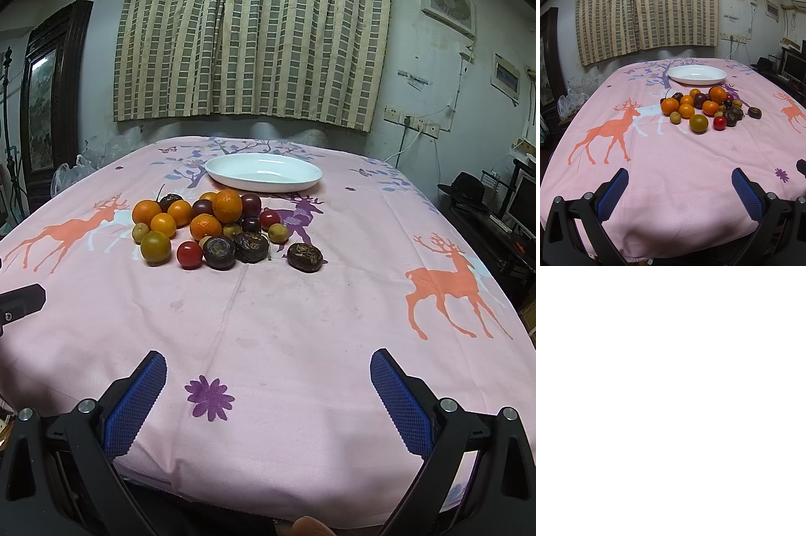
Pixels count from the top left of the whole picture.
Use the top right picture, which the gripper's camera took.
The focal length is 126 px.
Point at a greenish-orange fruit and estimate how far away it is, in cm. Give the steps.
Location: (698, 123)
Edges: (689, 119), (707, 128)
Size in pixels = √((707 - 689)² + (128 - 119)²) = 20 px
Actual size ≈ 4.0 cm
Depth = focal length · actual size / size in pixels = 126 · 4.0 / 20 = 25.2 cm
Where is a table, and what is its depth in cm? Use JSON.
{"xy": [661, 163], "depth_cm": 20.9}
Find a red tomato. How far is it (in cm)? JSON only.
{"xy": [719, 123], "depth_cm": 25.5}
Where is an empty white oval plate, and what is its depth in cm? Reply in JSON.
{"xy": [697, 75], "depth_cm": 53.8}
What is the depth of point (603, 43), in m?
0.827
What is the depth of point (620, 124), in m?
0.292
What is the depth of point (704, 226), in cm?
12.4
